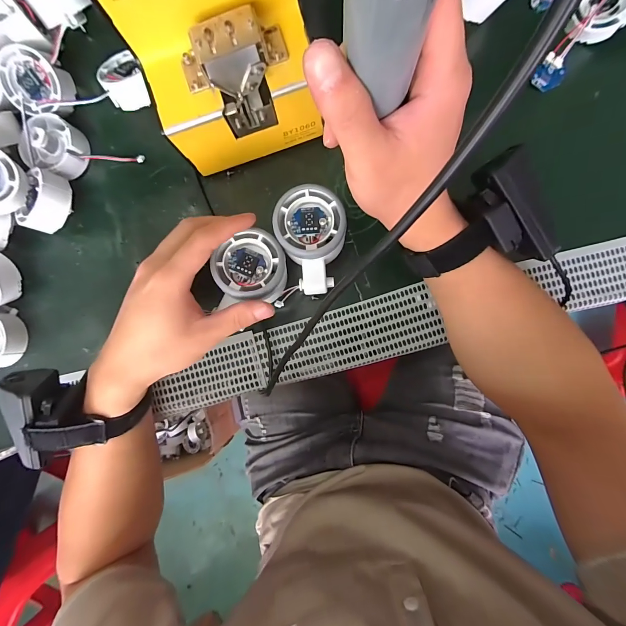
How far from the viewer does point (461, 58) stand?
0.471 feet

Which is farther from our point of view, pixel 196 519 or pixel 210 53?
pixel 196 519

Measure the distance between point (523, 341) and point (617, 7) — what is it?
29.9 centimetres

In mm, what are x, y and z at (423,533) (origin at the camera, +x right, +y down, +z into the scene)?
(100, 199, 287)

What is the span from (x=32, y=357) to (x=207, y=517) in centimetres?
96.2

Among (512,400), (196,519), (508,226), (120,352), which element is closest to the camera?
(508,226)

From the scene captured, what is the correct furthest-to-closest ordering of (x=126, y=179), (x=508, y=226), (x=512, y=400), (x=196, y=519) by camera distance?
(x=196, y=519), (x=126, y=179), (x=512, y=400), (x=508, y=226)

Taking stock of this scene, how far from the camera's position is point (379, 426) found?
0.461 meters

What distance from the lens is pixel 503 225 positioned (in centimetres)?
20.0

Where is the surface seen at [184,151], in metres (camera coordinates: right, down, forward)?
(-0.106, -0.134, 0.265)

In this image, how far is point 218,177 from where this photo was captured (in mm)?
311

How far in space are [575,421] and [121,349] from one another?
346mm

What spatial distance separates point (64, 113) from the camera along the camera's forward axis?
1.025ft

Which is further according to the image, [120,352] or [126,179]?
[126,179]

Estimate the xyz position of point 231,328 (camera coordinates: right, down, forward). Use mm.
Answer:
(-62, 12, 242)

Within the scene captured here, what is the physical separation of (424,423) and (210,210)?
15.61 inches

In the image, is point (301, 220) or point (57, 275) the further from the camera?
point (57, 275)

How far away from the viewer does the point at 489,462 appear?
444 mm

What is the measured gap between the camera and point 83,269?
0.316 meters

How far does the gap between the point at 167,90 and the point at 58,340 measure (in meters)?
0.258

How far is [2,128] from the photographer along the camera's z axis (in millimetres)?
293

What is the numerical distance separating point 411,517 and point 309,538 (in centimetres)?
11.2

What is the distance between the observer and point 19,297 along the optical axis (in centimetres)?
31.5
